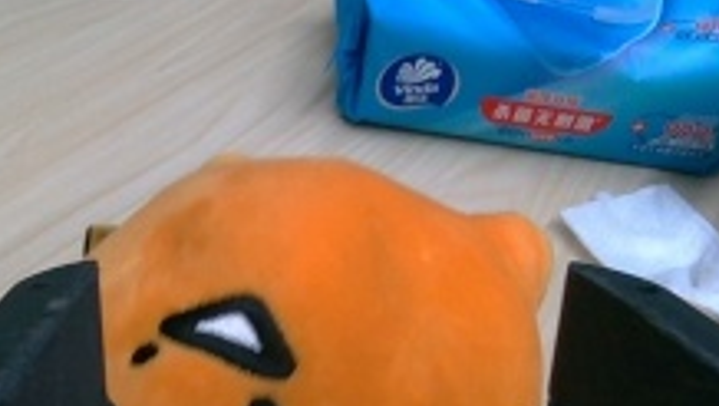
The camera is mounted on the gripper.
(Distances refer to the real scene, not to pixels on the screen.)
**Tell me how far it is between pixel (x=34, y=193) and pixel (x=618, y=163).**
11.0 in

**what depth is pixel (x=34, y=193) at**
11.7 in

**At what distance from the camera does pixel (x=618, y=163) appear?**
14.8 in

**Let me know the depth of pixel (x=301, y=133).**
14.0 in

